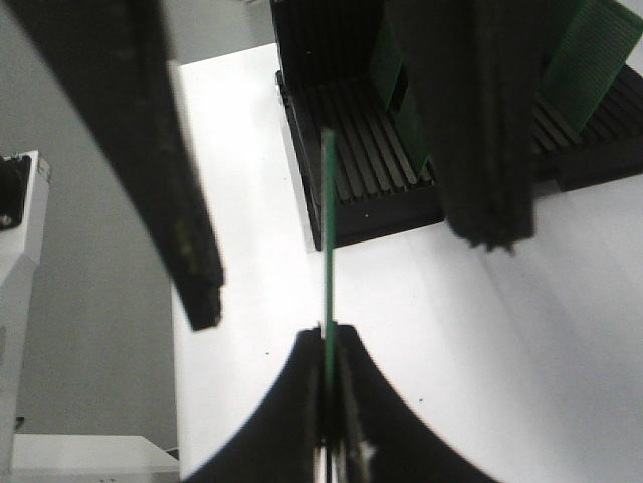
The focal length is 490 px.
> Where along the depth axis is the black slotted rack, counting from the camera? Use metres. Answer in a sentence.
The depth is 0.412m.
